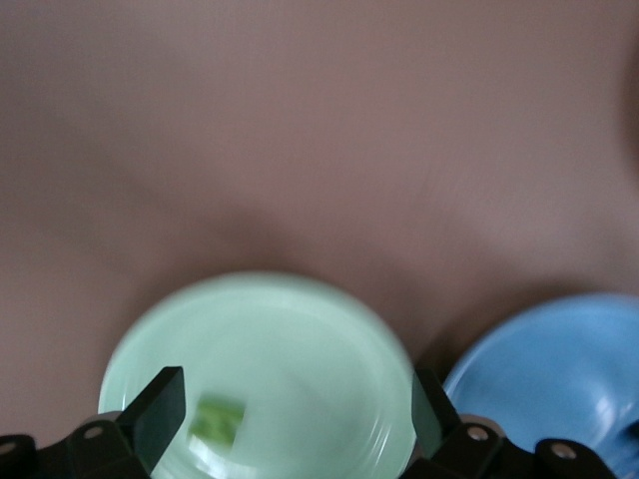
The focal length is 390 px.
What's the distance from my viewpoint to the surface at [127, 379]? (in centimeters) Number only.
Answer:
23.7
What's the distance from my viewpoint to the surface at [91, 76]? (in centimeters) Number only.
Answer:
21.4
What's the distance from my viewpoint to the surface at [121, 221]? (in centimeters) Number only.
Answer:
23.3
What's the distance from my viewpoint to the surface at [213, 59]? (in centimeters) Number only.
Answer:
21.6
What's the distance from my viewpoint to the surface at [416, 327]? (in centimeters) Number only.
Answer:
26.1
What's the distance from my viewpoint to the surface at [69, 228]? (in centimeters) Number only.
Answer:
23.2
